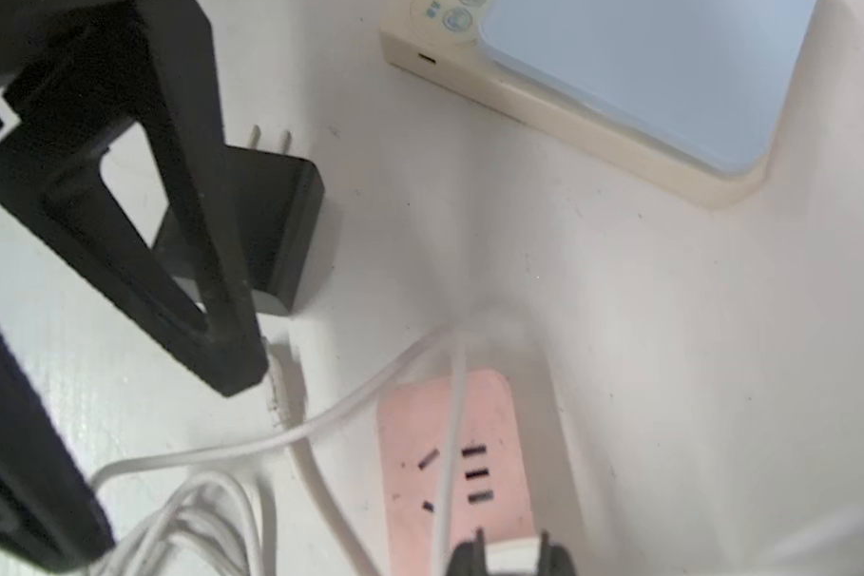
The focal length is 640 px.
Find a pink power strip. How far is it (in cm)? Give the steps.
Position in the image: (491, 501)
Edge pixels: (386, 533), (532, 519)
Size in the image = √((532 − 386)² + (533 − 519)²) = 147 px
True size ≈ 4.4 cm
Depth = focal length × true size / size in the image = 640 × 4.4 / 147 = 19.2 cm
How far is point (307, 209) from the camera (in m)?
0.236
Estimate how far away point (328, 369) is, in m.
0.235
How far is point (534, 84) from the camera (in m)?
0.266
